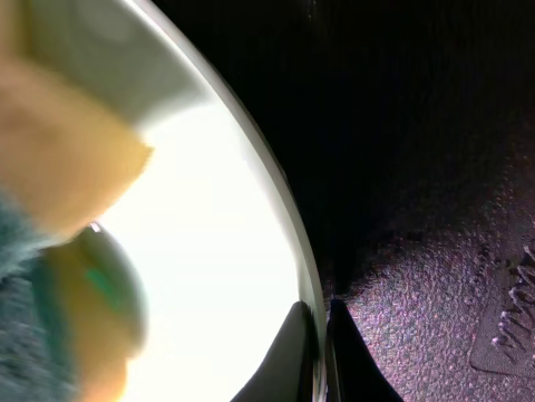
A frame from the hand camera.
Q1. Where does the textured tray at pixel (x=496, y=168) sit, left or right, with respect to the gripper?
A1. right

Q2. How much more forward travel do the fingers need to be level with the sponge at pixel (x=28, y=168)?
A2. approximately 1.5 centimeters

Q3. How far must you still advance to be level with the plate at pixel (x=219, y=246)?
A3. approximately 1.1 centimeters

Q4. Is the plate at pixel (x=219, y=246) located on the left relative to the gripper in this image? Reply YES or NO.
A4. YES

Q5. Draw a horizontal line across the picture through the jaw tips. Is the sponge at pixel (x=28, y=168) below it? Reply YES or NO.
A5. NO

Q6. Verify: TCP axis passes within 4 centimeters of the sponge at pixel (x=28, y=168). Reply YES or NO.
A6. NO

